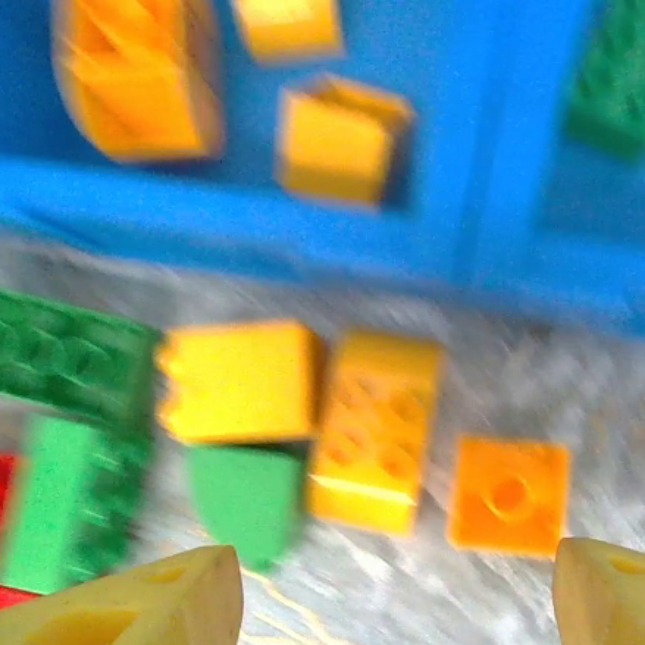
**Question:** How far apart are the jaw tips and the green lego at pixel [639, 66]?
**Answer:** 0.170 meters.

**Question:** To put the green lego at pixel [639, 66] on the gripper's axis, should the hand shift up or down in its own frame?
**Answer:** Up.

